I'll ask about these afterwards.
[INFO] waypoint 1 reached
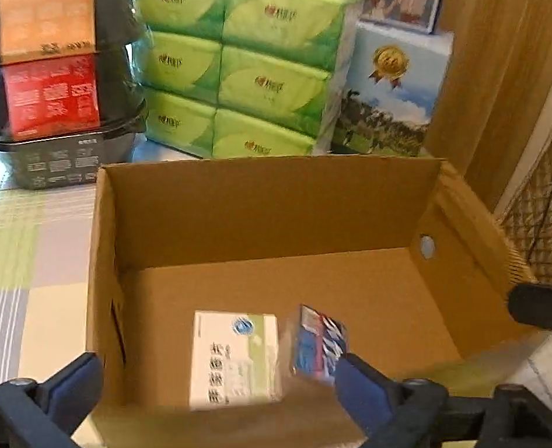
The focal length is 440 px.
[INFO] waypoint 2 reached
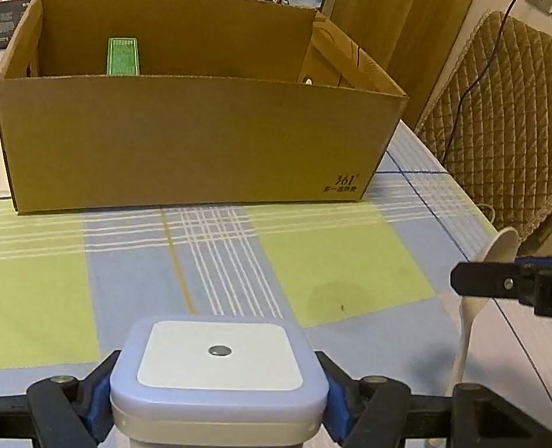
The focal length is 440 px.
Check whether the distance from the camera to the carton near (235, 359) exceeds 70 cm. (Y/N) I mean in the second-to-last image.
N
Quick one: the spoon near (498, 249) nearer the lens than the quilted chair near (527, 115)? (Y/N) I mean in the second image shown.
Y
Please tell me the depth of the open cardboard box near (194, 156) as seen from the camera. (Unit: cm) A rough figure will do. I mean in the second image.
34 cm
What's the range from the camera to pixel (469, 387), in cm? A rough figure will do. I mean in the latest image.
9 cm
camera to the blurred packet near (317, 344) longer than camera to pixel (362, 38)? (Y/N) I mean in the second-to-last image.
N
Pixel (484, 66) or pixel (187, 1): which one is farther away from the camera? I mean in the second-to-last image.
pixel (484, 66)
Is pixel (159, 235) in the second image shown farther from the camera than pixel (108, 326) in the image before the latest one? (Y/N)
Y
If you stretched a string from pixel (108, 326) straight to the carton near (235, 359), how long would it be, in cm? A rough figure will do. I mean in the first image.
12 cm
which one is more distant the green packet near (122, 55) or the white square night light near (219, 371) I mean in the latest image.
the green packet
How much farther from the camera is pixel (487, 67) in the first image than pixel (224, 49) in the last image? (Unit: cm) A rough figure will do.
26 cm
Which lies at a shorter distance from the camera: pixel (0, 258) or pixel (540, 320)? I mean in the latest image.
pixel (0, 258)
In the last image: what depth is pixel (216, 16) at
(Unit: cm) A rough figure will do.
46 cm
